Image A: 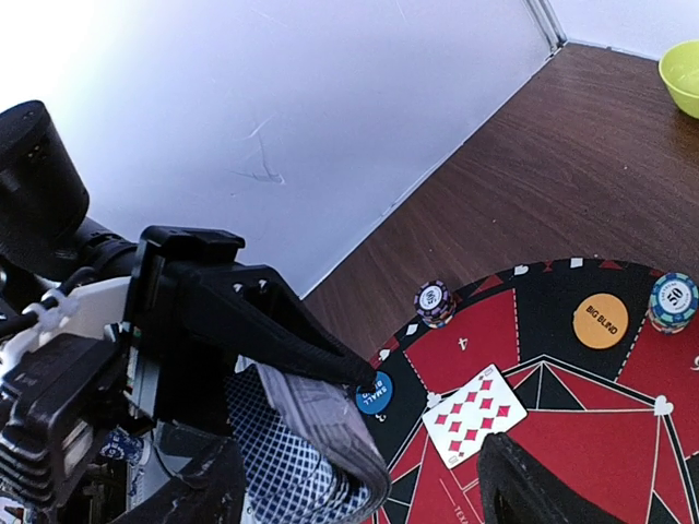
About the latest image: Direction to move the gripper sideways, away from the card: left.
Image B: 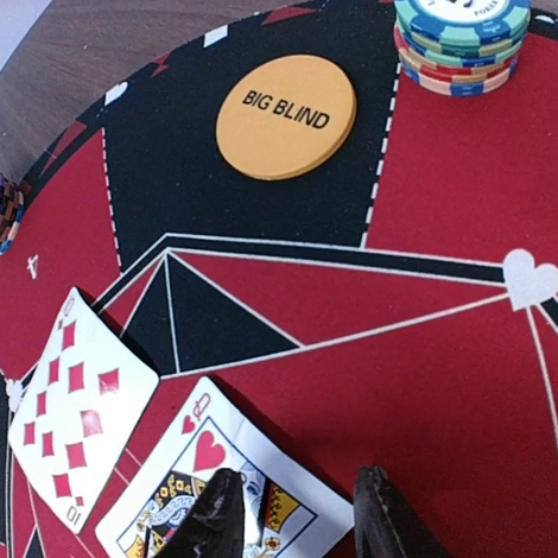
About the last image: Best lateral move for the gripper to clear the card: right.
